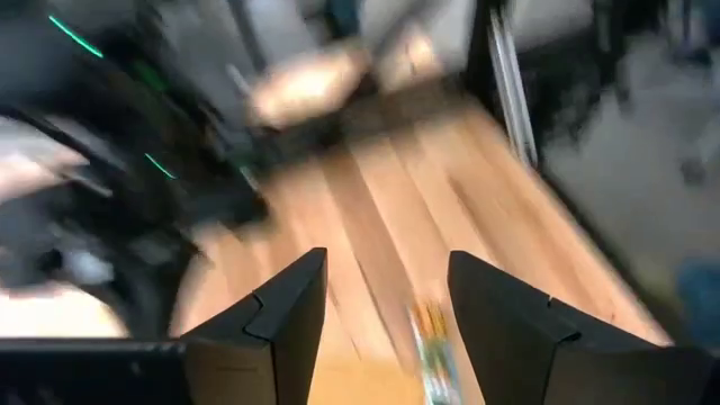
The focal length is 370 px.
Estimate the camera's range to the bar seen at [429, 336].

13.6 in.

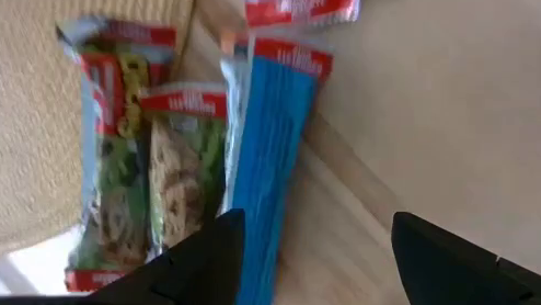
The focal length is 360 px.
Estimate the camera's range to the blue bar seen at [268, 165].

5.5 in.

